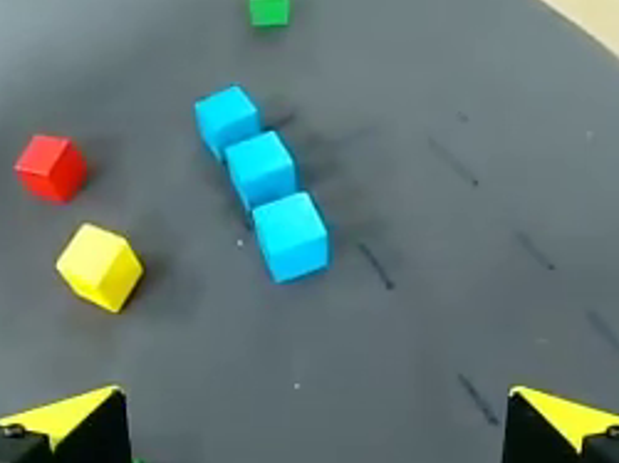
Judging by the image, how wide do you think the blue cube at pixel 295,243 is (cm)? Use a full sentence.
From the image, the width of the blue cube at pixel 295,243 is estimated at 3.4cm.
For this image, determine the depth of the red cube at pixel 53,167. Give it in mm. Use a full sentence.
The red cube at pixel 53,167 lies at roughly 285mm from the camera.
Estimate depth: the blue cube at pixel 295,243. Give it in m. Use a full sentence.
Along the camera's viewing axis, the blue cube at pixel 295,243 is 0.252m out.
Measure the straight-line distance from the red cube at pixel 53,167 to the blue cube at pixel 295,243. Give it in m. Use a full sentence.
The blue cube at pixel 295,243 lies at a distance from the red cube at pixel 53,167 of about 0.162m.
